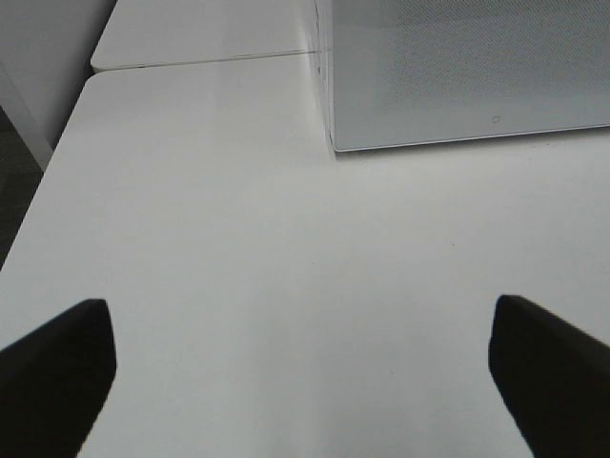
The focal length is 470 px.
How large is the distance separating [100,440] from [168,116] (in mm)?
384

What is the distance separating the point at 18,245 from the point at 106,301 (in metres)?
0.131

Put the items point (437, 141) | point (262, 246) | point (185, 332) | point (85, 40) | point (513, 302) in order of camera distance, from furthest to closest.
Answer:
1. point (85, 40)
2. point (437, 141)
3. point (262, 246)
4. point (185, 332)
5. point (513, 302)

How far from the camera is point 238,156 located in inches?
21.40

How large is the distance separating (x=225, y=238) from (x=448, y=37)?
277 millimetres

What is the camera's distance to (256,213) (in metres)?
0.485

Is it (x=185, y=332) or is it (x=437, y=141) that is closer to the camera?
(x=185, y=332)

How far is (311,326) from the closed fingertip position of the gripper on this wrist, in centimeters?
28.5

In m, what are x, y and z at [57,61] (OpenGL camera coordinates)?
(-0.324, 0.194, -0.627)

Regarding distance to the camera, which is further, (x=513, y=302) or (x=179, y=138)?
(x=179, y=138)

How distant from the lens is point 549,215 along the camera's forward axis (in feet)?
1.473

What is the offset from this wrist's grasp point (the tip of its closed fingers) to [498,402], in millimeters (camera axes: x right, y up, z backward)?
(142, -109, -225)

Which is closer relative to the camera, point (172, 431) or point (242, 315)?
point (172, 431)

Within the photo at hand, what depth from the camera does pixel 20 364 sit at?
0.085 m

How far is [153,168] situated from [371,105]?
0.258 m

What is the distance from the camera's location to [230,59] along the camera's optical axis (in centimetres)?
67.9

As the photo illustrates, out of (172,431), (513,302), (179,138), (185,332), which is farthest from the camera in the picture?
(179,138)

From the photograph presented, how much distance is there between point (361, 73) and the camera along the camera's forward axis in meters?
0.430

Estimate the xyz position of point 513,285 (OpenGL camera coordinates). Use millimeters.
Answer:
(179, -66, -404)

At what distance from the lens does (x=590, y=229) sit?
0.434 m

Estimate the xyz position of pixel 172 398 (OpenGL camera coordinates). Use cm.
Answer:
(-10.2, -14.7, -36.8)

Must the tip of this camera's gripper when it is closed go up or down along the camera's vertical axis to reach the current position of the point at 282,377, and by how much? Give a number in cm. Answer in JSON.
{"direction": "down", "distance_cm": 10.1}

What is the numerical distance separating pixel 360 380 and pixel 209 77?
1.510ft

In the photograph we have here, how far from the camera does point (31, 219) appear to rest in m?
0.506

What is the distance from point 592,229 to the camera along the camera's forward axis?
1.424 feet

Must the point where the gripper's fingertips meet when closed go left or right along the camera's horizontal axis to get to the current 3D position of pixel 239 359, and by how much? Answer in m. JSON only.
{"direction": "left", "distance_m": 0.052}

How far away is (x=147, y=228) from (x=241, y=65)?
11.71 inches
